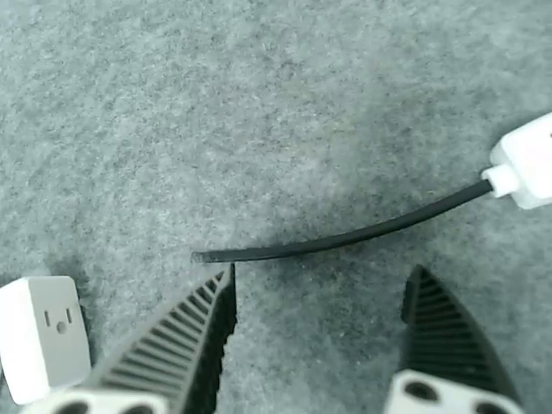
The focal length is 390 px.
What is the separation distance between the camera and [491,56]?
0.158 meters

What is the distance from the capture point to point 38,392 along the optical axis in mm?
141

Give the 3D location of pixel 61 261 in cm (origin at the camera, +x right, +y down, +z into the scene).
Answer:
(-9.3, 2.6, 17.7)

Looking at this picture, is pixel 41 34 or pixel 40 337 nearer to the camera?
pixel 40 337

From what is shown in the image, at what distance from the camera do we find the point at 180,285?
0.163 m

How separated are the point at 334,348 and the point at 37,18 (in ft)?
0.759

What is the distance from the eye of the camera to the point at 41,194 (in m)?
0.188

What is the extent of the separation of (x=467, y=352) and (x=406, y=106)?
0.104 m

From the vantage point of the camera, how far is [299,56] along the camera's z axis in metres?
0.175

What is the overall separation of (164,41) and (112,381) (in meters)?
0.166

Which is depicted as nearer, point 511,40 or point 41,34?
point 511,40

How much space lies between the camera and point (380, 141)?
0.520 feet

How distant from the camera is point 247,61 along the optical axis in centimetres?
18.2

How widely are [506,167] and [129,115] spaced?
0.162 metres

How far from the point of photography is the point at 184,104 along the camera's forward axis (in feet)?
0.605

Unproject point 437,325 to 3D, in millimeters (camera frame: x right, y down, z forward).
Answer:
(40, 29, 93)

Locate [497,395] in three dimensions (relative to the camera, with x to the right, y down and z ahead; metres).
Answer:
(0.043, 0.036, 0.072)

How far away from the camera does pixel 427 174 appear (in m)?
0.152

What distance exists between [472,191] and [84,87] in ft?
0.608

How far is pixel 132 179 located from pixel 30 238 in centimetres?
5.6
